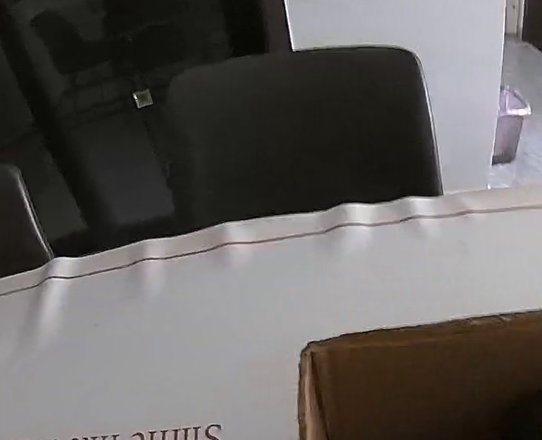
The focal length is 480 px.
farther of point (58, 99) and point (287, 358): Point (58, 99).
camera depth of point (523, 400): 24.3 centimetres.
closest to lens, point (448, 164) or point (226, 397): Point (226, 397).
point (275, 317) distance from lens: 42.3 centimetres.
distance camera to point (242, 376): 38.0 centimetres.
